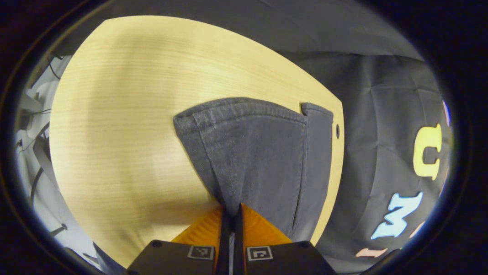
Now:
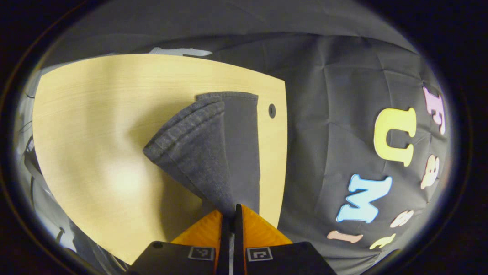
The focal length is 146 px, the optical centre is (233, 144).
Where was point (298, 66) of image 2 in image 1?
[348, 87]
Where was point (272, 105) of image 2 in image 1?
[337, 125]
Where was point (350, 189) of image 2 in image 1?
[389, 207]
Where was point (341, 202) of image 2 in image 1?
[379, 221]
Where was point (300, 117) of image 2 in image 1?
[352, 139]
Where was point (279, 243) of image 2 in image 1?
on the gripper
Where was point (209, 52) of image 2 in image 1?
hidden
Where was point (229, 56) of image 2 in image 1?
hidden
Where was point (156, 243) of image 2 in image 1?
on the gripper
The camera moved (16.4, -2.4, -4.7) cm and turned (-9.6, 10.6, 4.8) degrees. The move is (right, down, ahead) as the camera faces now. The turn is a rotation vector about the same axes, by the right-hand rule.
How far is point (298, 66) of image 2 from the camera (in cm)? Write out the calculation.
In image 1: (348, 87)
Lens distortion: too large to triangulate
Estimated depth ≈ 77.0 cm
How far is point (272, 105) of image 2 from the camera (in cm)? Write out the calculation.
In image 1: (337, 125)
Lens distortion: too large to triangulate
Estimated depth ≈ 59.9 cm
